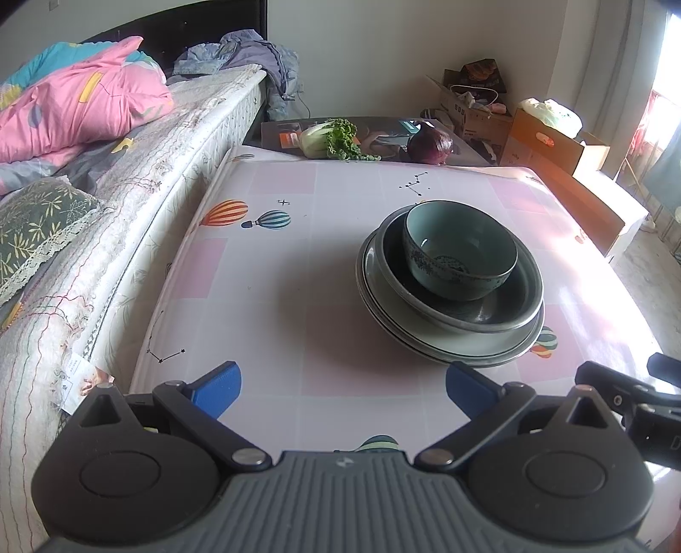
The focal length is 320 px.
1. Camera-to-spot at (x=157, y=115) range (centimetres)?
It's about 58.3 centimeters away.
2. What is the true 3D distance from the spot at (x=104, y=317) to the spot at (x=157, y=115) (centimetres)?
Around 55.7 centimeters.
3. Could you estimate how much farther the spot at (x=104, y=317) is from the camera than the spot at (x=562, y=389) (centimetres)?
My estimate is 5.5 centimeters.
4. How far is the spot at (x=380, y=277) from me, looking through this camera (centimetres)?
Roughly 27.3 centimeters.
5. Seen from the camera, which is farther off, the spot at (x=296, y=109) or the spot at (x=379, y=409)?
It would be the spot at (x=296, y=109).
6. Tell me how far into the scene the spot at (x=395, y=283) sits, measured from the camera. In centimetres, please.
Approximately 25.1 centimeters.
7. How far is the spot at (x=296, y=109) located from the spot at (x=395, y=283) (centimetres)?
Straight line: 177.1 centimeters.
